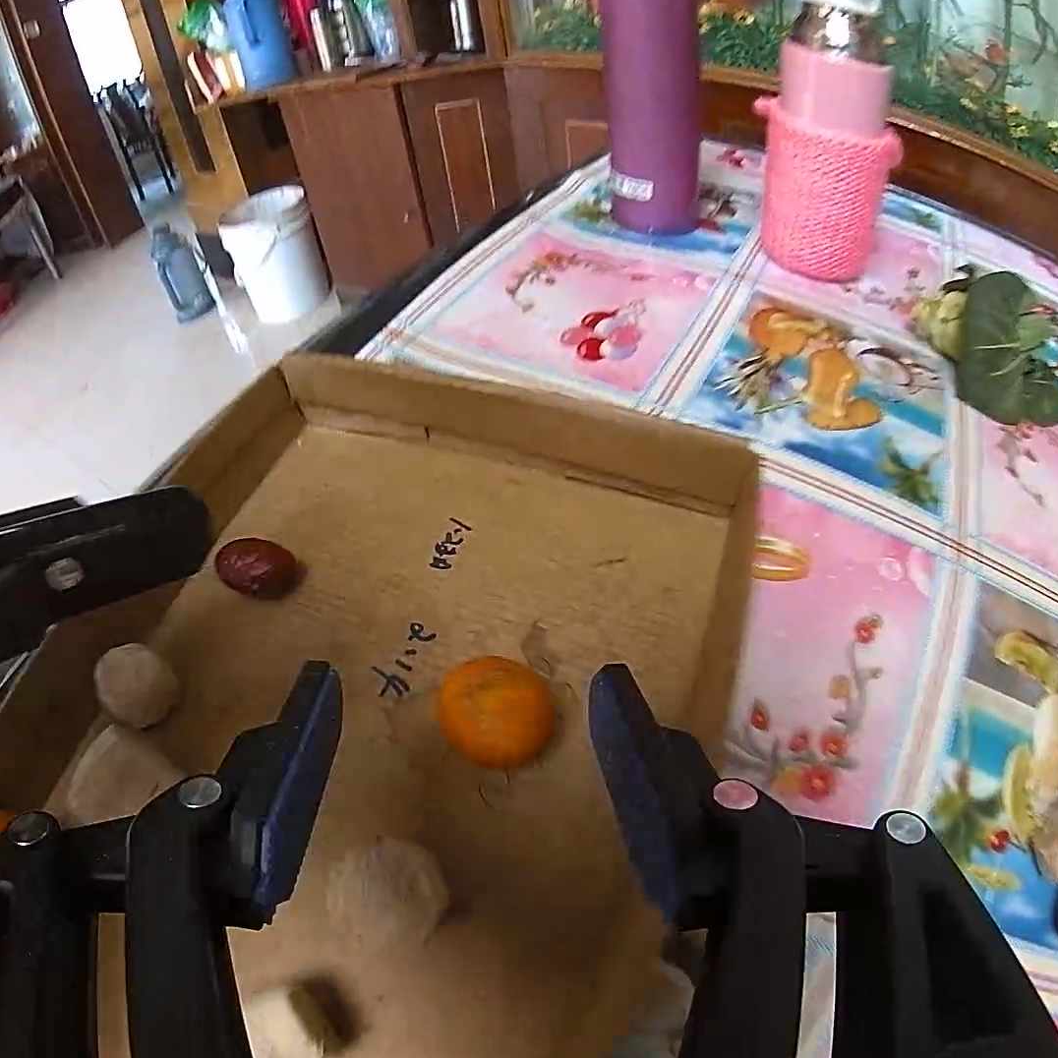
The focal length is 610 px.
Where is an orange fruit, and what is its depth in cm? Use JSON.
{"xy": [496, 702], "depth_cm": 15.3}
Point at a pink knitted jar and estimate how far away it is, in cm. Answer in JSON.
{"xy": [823, 179], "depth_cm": 25.4}
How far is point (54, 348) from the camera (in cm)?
214.2
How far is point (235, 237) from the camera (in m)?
1.586
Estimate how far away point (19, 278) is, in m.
2.863
